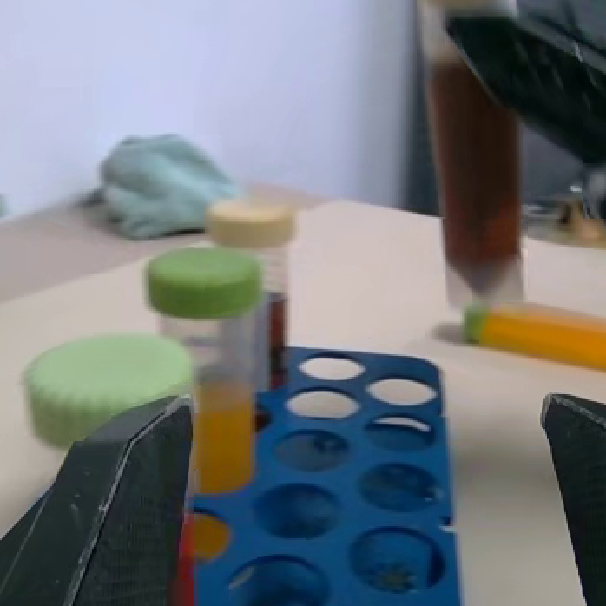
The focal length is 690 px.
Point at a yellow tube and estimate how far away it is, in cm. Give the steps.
Pixel: (558, 335)
Endpoints: (554, 359), (565, 312)
Span in the image = sqrt((565 - 554)^2 + (359 - 312)^2) = 48 px
Real span ≈ 3.0 cm
Depth = focal length * real span / span in the image = 690 * 3.0 / 48 = 43.1 cm
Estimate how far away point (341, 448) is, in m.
0.254
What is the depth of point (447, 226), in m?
0.253
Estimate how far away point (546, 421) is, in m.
0.106
